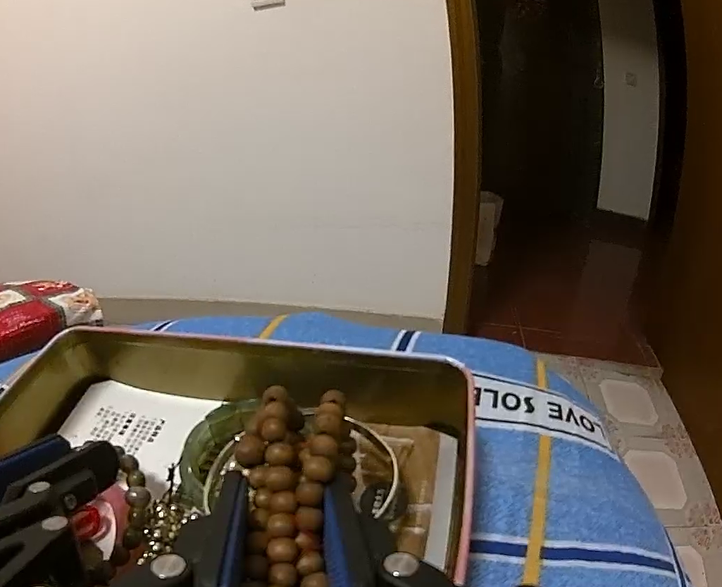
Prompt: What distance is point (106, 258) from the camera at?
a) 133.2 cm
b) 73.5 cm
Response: a) 133.2 cm

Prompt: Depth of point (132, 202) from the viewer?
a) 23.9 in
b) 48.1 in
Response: b) 48.1 in

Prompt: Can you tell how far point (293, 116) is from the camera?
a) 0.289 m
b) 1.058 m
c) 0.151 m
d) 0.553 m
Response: b) 1.058 m

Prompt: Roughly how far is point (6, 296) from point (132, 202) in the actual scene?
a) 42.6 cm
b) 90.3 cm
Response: b) 90.3 cm

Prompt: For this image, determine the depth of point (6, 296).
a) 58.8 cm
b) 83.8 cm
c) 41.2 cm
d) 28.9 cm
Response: c) 41.2 cm

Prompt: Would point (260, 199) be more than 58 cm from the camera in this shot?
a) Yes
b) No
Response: a) Yes

